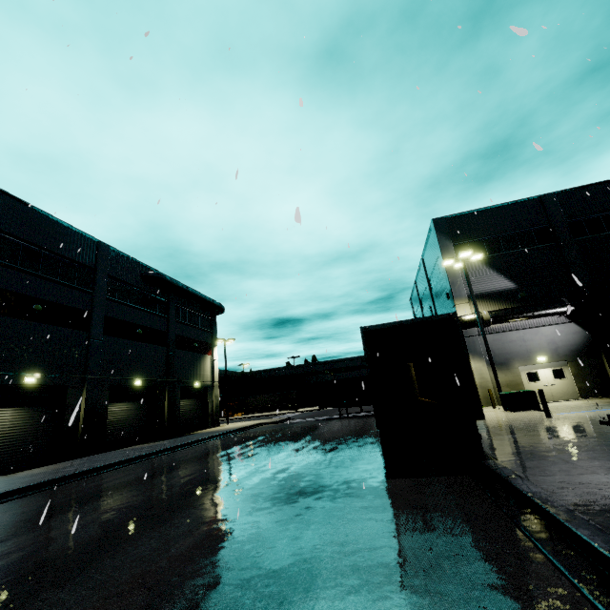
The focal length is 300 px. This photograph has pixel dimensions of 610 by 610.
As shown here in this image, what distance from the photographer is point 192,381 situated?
3123 centimetres

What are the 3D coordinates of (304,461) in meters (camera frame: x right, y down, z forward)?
(-0.02, 5.78, 11.23)

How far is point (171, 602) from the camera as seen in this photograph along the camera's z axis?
3775mm

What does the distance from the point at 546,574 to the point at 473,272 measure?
23.4 metres

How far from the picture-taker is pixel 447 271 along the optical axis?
78.7 feet

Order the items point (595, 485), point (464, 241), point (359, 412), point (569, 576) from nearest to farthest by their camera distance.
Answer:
point (569, 576), point (595, 485), point (464, 241), point (359, 412)

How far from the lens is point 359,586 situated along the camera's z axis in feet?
12.0

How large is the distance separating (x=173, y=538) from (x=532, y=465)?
24.8 ft

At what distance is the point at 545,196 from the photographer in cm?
2362

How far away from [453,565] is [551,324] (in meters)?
23.3

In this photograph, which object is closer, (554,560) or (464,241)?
(554,560)

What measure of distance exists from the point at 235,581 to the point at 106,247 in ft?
83.3

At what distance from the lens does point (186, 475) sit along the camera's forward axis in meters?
11.3

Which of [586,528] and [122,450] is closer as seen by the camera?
[586,528]

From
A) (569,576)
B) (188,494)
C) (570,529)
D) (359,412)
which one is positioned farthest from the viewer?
(359,412)

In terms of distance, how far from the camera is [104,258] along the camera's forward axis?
23.0 meters

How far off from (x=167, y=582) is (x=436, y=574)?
3.59 meters

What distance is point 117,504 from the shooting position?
27.7 feet

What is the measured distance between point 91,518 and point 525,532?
30.3 feet

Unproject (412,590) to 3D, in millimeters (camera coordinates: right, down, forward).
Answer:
(1224, 3259, 3482)

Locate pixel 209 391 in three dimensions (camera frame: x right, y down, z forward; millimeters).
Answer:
(-10668, 9607, 33969)

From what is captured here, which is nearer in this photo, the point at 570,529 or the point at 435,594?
the point at 435,594

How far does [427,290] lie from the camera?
113 ft
